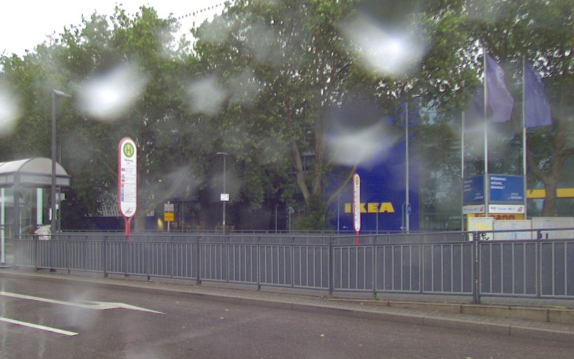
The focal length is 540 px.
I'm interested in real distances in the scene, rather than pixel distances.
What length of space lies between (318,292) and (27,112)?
35670mm

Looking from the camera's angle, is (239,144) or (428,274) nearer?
(428,274)

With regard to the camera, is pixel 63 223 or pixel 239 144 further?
pixel 63 223

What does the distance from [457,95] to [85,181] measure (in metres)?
33.0

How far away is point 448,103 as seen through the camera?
28440mm

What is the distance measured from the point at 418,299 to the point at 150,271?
5468 mm

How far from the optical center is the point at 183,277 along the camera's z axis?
10.3m

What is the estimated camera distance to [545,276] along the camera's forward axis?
723cm

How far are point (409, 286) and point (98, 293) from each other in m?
6.03

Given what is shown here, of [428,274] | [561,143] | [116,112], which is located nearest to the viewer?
[428,274]

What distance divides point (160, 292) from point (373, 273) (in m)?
4.01

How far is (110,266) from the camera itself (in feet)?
37.9

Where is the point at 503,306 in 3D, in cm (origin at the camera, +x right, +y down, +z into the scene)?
(274, 160, 732)

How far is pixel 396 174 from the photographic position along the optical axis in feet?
198

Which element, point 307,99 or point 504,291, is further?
point 307,99

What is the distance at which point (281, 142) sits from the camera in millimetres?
31011

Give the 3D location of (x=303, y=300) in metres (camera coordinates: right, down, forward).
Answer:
(0.24, 1.87, 8.58)

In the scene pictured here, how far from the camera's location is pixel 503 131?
129 feet

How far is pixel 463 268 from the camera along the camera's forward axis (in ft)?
25.3

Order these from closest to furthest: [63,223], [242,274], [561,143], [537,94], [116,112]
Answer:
[242,274] → [537,94] → [561,143] → [116,112] → [63,223]

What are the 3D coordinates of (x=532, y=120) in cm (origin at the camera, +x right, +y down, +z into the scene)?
(1366, -316, 3313)

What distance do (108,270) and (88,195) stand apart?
128ft

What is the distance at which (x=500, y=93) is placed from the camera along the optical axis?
103ft
